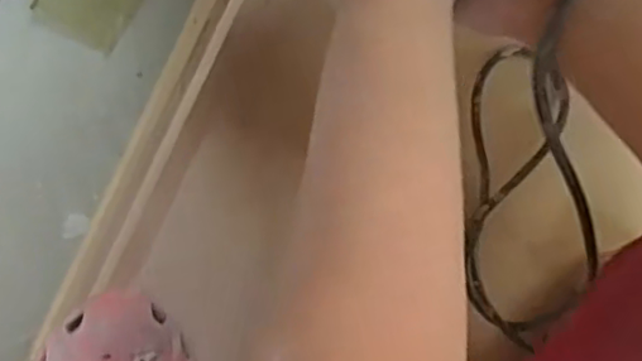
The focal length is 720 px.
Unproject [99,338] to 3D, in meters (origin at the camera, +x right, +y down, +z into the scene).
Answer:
(-0.139, 0.099, 0.445)

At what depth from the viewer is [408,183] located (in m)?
0.275

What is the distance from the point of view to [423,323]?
0.272 m

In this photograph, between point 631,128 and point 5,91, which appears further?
point 5,91

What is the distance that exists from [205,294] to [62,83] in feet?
1.754

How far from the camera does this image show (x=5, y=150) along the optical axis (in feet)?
3.009

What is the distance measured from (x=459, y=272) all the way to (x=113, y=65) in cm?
73.5

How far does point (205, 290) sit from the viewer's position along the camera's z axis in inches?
19.54

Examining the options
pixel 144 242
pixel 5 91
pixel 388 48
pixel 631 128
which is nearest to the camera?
pixel 388 48

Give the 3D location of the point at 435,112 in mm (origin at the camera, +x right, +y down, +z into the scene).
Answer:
(44, -27, 291)

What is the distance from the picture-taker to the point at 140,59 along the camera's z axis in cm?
93.0

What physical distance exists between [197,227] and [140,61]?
0.497m

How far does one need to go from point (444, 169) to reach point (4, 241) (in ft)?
2.649

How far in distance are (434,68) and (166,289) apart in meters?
0.273

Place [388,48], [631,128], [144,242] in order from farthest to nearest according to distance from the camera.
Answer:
[144,242]
[631,128]
[388,48]

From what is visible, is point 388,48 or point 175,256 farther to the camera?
point 175,256

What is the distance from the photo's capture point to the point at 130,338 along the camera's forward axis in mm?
454

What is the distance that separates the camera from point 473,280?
54.9 cm

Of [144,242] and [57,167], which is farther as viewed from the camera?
[57,167]

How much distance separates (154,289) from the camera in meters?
0.485

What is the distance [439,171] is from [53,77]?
749 mm

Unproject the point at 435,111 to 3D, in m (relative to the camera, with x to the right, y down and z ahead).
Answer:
(0.044, -0.028, 0.291)

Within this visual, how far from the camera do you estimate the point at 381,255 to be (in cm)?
26.7
